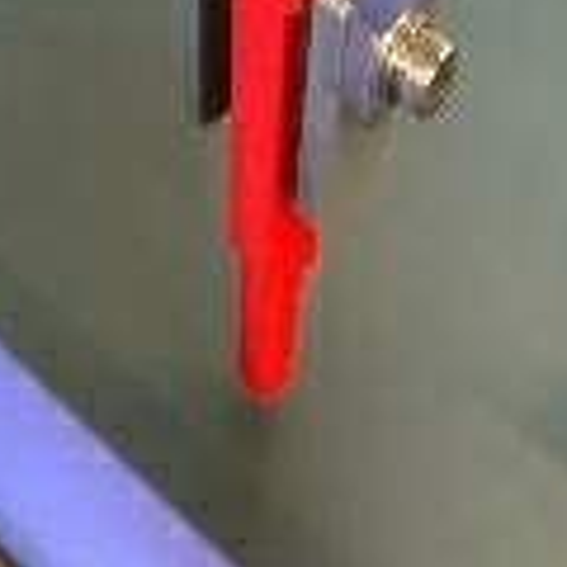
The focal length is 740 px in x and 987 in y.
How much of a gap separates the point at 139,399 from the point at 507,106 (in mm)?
158

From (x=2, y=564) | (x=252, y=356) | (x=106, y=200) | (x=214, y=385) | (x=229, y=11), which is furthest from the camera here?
(x=106, y=200)

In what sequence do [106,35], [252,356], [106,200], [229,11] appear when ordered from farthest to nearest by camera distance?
[106,35], [106,200], [252,356], [229,11]

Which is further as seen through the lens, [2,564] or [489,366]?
[489,366]

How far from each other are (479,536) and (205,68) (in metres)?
0.117

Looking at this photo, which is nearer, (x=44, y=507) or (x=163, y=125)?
(x=44, y=507)

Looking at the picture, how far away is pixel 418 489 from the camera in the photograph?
7.98 inches

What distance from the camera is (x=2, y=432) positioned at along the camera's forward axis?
143 millimetres

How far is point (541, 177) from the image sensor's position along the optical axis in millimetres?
261

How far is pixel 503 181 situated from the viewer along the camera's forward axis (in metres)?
0.258

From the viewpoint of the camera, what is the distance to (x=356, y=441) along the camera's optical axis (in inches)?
8.20

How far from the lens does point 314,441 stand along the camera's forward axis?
207 millimetres

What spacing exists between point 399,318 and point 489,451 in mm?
40

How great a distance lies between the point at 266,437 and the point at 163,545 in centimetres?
7.4

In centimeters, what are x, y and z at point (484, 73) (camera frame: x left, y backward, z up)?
(-7.5, -28.5, 6.0)

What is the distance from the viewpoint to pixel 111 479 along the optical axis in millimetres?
140

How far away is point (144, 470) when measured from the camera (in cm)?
20.0

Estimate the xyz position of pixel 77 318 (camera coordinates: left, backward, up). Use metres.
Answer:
(0.063, -0.221, -0.008)

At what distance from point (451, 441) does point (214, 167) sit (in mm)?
104

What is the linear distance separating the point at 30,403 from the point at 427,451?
11.1 cm

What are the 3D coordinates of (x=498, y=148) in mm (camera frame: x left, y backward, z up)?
(-75, -266, 36)

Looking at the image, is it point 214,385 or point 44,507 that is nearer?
point 44,507

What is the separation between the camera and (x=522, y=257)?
243 millimetres
